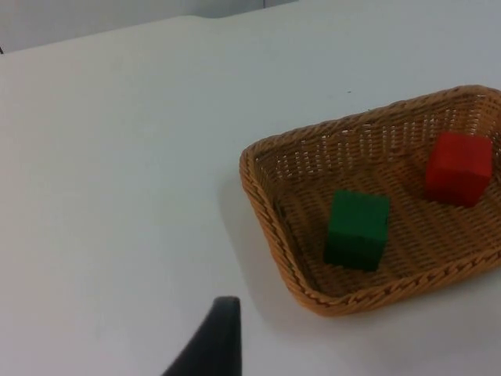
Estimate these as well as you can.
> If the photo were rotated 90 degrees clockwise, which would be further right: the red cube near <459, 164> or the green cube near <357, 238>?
the red cube
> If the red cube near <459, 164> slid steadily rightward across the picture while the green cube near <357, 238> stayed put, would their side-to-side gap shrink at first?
no
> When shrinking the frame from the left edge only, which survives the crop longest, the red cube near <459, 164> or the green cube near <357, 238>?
the red cube
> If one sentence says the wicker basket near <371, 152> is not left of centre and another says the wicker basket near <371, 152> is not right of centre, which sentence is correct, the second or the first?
the first
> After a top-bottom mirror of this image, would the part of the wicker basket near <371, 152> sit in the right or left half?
right
